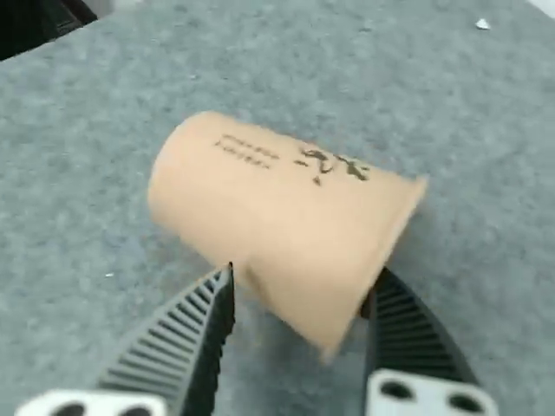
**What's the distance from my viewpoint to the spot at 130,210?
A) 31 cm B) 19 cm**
B) 19 cm

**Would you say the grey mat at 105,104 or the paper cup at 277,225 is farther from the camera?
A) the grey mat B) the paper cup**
A) the grey mat

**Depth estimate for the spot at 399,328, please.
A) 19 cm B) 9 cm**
B) 9 cm

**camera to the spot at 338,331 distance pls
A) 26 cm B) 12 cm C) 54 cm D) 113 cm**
B) 12 cm

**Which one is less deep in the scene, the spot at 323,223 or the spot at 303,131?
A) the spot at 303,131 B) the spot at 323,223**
B) the spot at 323,223

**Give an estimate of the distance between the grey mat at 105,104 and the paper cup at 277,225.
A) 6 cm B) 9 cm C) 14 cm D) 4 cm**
C) 14 cm

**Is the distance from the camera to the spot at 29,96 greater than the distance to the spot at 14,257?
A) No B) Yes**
B) Yes

